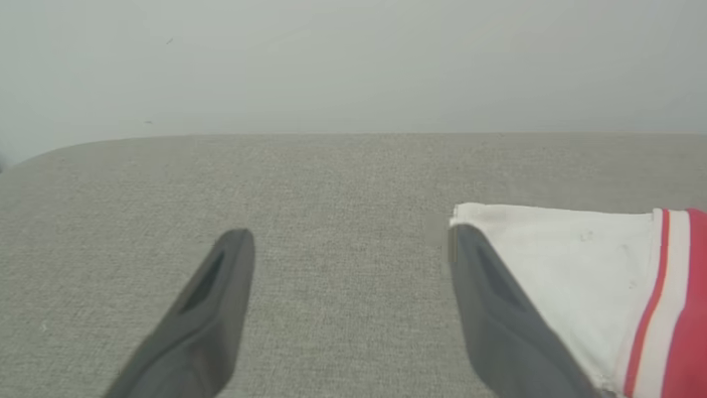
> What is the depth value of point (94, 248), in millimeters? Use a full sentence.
The depth of point (94, 248) is 317 mm.
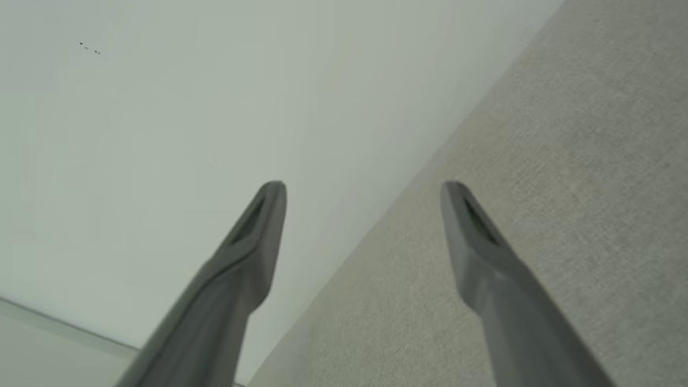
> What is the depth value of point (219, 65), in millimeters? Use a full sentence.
The depth of point (219, 65) is 618 mm.
